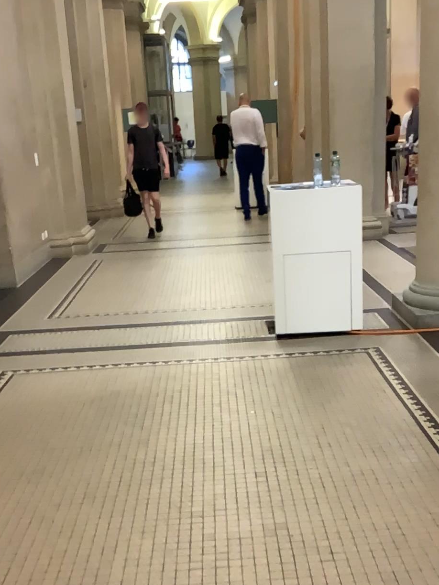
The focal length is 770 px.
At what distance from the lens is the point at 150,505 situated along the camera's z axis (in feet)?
9.74

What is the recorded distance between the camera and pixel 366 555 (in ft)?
8.27

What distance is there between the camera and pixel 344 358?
466cm

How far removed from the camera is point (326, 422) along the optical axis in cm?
369

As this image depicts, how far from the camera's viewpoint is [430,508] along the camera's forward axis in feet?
9.20

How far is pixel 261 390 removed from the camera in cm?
420

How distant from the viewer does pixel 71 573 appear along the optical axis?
2522mm

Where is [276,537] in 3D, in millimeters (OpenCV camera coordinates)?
(202, 873, 2671)

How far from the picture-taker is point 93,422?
3.87 metres

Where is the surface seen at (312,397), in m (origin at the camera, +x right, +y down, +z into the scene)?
(0.49, 0.56, 4.04)

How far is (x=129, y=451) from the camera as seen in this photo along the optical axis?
138 inches
